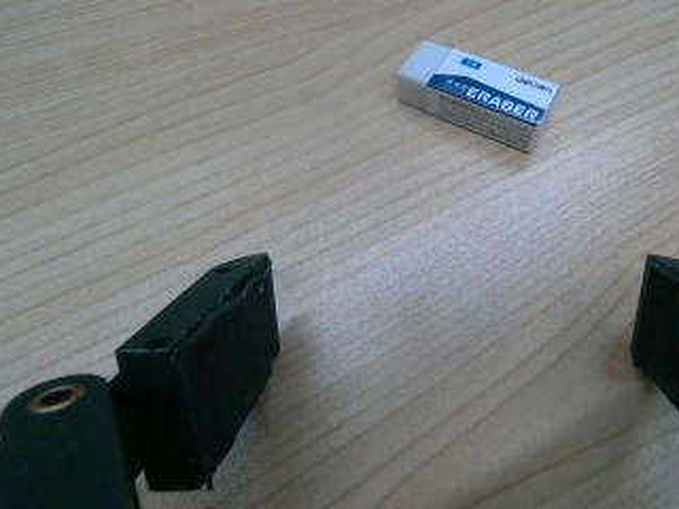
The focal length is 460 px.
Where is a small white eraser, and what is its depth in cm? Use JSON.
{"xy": [489, 98], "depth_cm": 12.4}
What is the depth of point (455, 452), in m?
0.093
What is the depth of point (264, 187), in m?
0.124
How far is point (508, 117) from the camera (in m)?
0.123
